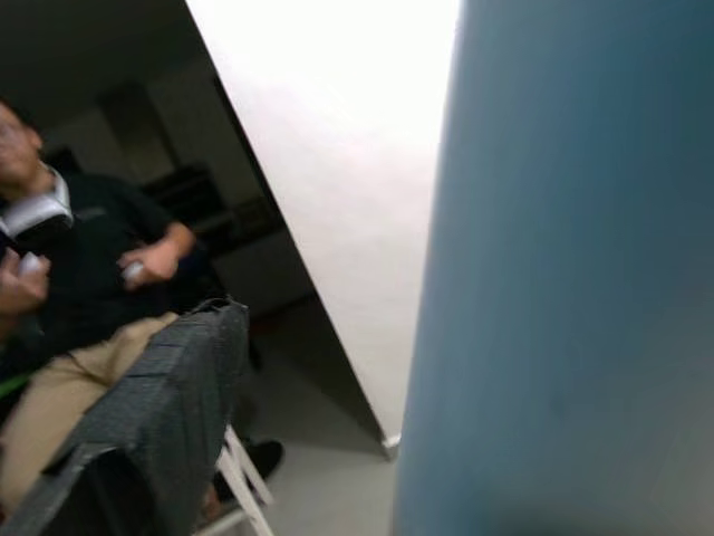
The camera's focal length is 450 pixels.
Query: Quick check: how far is the spot at pixel <624, 269> from the spot at pixel <544, 507>?
A. 0.6in B. 0.4in C. 0.9in D. 1.4in
Result: D
Query: Need depth of the spot at pixel <499, 154> from the camera.
A. 5.1in B. 2.8in C. 16.3in D. 9.1in
Result: B
Query: Camera distance of the spot at pixel <624, 269>?
A. 2.4in B. 1.3in
Result: A
Query: Find the real distance, not the image one, between the spot at pixel <471, 208> and the spot at pixel <499, 154>.
A. 1.6in B. 0.8in C. 3.2in D. 0.4in
Result: D
Query: Give me the direct distance from the spot at pixel <568, 372> to the spot at pixel <512, 124>.
A. 0.7in B. 6.1in C. 1.5in D. 3.0in
Result: C
Query: In this photo, does the spot at pixel <544, 507> lie less than 1.9in from the point the shot was taken from?
A. Yes B. No
Result: B
